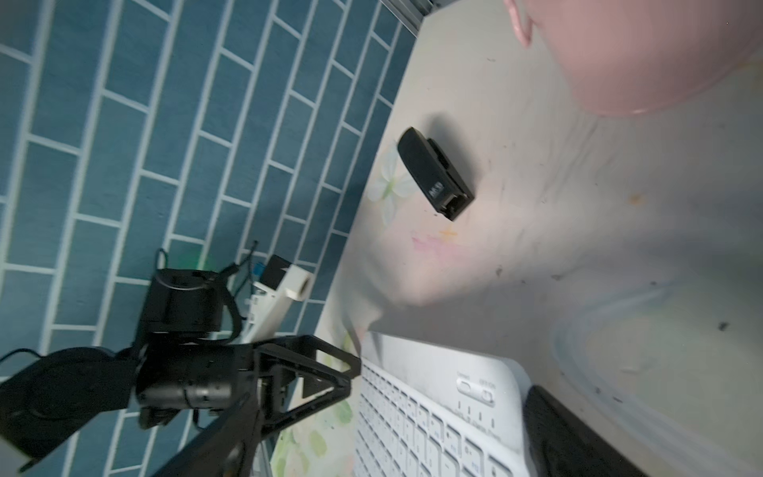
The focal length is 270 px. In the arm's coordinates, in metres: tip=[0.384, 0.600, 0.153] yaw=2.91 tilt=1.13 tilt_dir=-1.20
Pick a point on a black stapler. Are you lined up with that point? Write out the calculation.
Black stapler: at (433, 178)
Spot straight below the gripper: (468, 391)
Gap right in the image: about -0.049 m
Gap up in the image: about 0.157 m
Image right, in the arm's axes = (cos(yaw), sin(yaw)) = (cos(2.91), sin(2.91)) = (-0.973, 0.230)
Image up, in the arm's axes = (-sin(yaw), cos(yaw)) = (-0.230, -0.973)
Move = gap right * image right + gap up * image up = -0.049 * (-0.973, 0.230) + 0.157 * (-0.230, -0.973) = (0.012, -0.164) m
New position = tip + move = (0.384, 0.600) + (0.012, -0.164) = (0.396, 0.436) m
Length of the move = sqrt(0.012^2 + (-0.164)^2) = 0.164 m
Lined up (within 0.02 m)? 0.164 >= 0.02, so no
